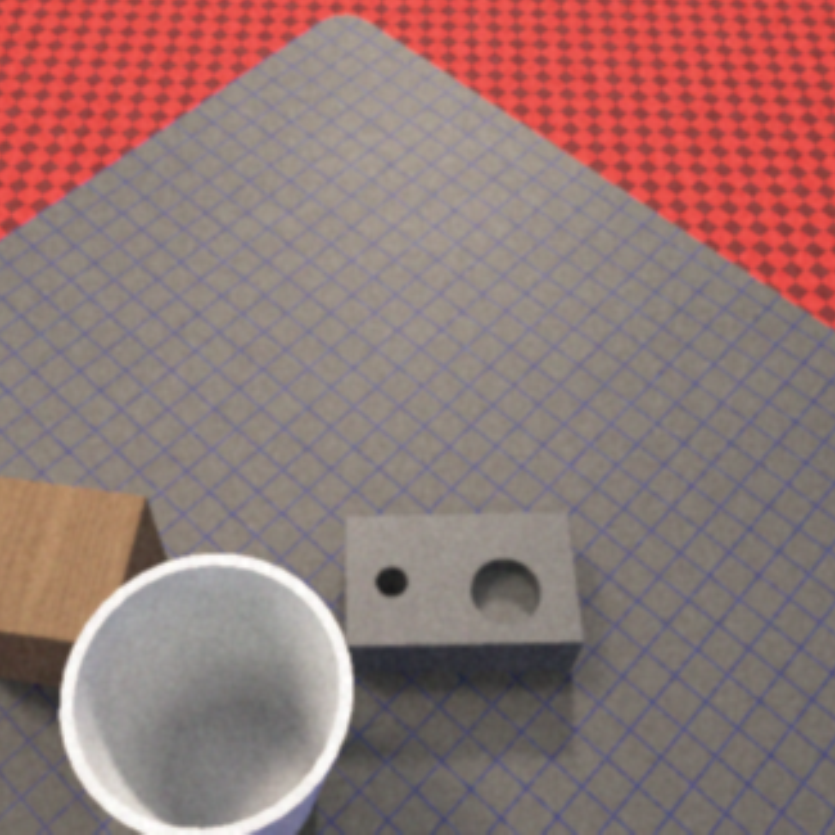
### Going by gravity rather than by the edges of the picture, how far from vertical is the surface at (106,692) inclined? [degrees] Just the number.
7

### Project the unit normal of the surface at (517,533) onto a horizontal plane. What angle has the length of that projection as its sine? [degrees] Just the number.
0

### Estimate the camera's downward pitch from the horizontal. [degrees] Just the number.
59

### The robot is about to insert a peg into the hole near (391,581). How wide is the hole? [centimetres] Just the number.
1

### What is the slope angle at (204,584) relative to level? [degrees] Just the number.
83

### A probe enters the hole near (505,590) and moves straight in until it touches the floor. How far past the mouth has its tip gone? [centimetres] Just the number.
1

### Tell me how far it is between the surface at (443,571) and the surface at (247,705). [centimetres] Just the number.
8

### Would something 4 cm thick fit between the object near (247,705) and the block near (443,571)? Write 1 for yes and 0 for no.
0

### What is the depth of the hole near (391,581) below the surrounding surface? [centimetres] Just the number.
2

